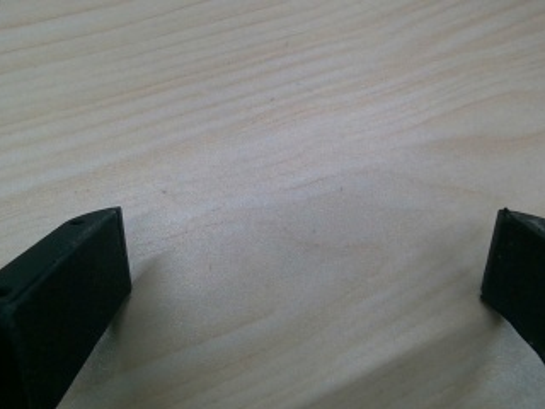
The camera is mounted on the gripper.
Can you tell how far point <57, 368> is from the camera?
about 2.4 inches
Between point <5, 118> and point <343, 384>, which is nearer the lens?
point <343, 384>
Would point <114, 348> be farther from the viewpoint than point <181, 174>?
no
